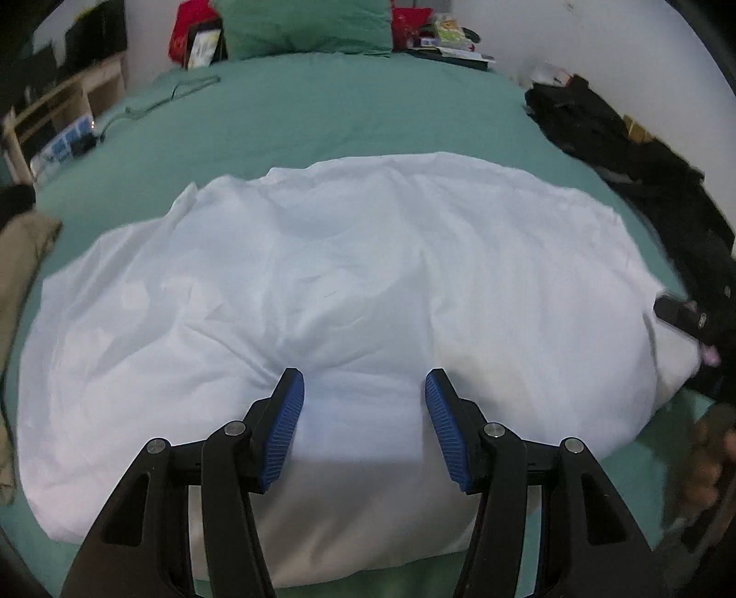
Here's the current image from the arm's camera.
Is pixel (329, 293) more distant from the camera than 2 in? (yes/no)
yes
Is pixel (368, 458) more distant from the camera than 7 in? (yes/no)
no
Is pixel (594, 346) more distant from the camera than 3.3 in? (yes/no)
yes
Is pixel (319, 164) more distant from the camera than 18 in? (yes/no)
no
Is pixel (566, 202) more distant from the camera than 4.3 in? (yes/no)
yes
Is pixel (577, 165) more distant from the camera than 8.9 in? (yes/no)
yes
